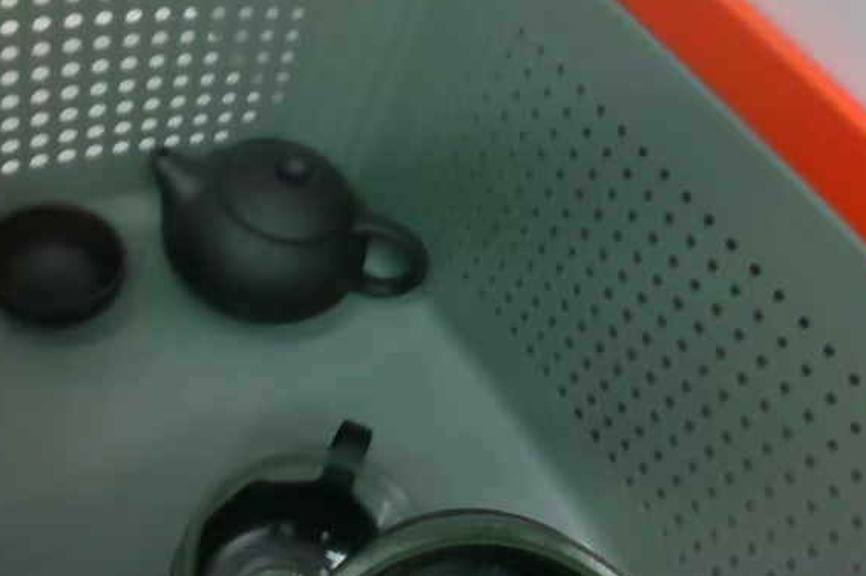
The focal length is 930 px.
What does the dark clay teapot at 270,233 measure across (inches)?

About 3.5 in

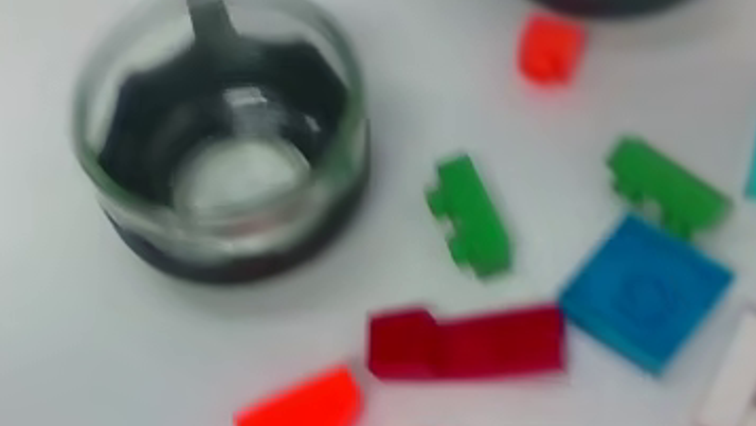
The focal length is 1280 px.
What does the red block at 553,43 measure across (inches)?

About 0.6 in

